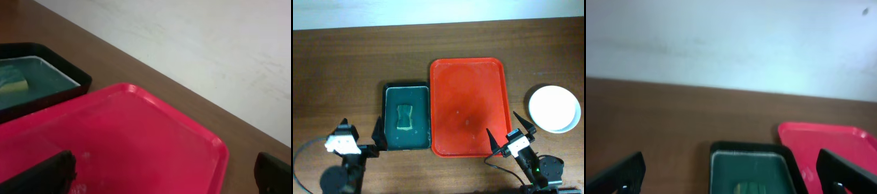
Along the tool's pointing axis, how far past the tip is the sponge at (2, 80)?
9 in
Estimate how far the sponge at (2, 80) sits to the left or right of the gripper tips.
left by 11 in
